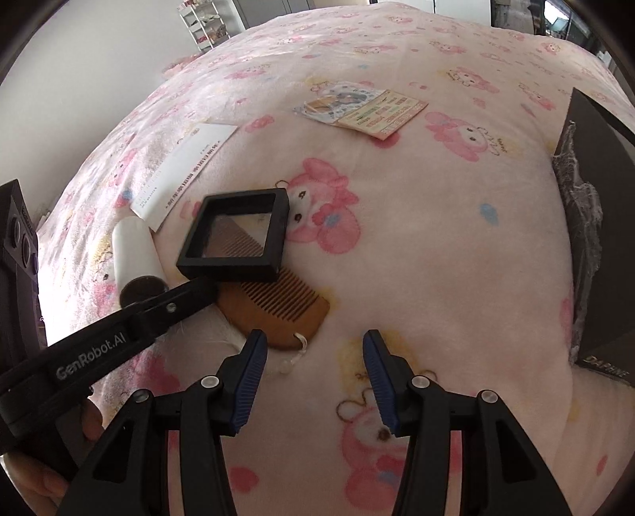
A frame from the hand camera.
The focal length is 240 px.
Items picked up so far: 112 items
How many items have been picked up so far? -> So far, 112 items have been picked up.
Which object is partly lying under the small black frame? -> The wooden comb is partly under the frame.
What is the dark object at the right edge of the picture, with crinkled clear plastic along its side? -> It is a black box with pale lettering near its bottom corner.
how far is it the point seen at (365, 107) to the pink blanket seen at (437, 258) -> 17.9 cm.
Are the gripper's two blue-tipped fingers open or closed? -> Open
